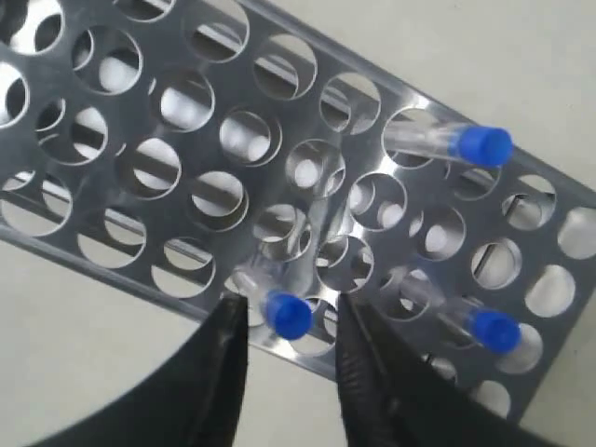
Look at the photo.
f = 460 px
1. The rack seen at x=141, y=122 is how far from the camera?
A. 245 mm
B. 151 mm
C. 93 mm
B
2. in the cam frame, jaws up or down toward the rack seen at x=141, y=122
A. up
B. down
A
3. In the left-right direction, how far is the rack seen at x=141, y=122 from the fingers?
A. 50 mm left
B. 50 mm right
A
